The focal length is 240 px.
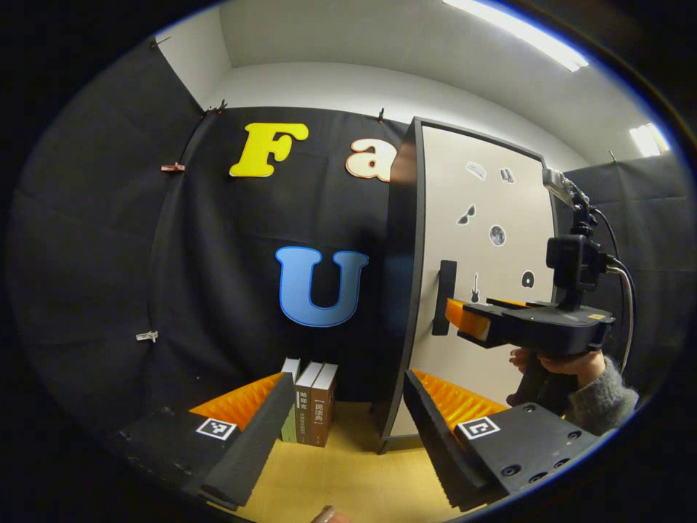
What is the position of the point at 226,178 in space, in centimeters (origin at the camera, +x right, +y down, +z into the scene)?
(-44.8, -34.8, 71.8)

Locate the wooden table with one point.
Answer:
(349, 472)

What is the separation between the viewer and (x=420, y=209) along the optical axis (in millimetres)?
407

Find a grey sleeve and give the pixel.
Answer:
(600,403)

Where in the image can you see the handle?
(443, 298)

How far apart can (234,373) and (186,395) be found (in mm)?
264

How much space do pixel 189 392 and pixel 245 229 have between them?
77.8 centimetres

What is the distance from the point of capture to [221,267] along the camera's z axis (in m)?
0.71

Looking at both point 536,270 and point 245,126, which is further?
point 245,126

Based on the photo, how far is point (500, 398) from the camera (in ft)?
1.24

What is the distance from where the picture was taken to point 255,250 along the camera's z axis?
2.472 ft

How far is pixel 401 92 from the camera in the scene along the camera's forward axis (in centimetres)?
96.2

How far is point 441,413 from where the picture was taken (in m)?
0.08

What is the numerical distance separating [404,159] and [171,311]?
915 millimetres

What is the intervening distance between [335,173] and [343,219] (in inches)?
8.41

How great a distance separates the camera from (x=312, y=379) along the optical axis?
489 mm

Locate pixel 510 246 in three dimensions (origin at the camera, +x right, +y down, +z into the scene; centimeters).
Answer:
(33.3, -3.6, 39.3)

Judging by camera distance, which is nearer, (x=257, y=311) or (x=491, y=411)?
(x=491, y=411)

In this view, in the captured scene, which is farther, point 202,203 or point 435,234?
point 202,203

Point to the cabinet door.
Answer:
(471,366)

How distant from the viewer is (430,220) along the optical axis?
0.40 meters
